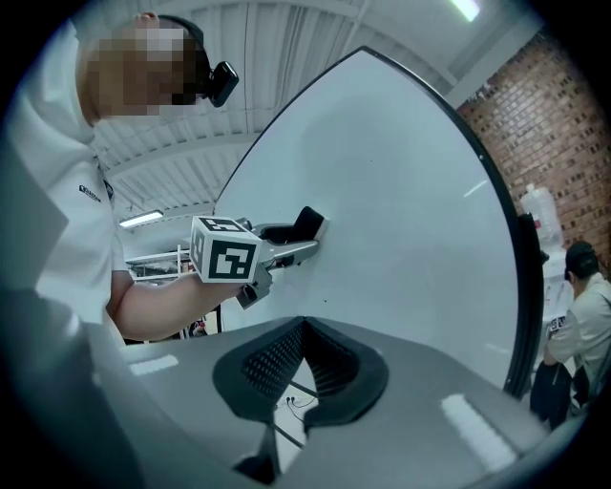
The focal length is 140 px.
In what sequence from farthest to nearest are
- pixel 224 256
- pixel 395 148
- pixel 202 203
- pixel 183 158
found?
pixel 202 203, pixel 183 158, pixel 395 148, pixel 224 256

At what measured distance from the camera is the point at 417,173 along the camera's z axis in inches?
6.77

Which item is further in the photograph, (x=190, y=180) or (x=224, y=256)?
(x=190, y=180)

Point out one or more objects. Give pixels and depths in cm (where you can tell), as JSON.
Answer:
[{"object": "person", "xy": [583, 315]}, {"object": "eraser", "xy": [307, 222], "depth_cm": 28.0}]

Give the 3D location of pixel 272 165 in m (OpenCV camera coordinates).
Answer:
(-0.111, -0.256, 0.428)

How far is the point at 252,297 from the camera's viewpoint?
245 millimetres

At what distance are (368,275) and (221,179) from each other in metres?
3.119

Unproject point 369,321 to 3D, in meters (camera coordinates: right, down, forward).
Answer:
(0.103, 0.125, 0.207)

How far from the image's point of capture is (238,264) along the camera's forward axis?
6.63 inches

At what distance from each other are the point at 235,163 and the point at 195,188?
1168 mm

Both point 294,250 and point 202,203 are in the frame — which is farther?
point 202,203

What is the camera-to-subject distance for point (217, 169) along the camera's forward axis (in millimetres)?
2141

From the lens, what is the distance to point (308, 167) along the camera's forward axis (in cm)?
31.7

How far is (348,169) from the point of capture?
248 millimetres

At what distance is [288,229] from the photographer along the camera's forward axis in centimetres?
29.8

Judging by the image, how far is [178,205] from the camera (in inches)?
112.53

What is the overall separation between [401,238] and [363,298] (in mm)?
112

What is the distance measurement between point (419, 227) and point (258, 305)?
0.473 meters
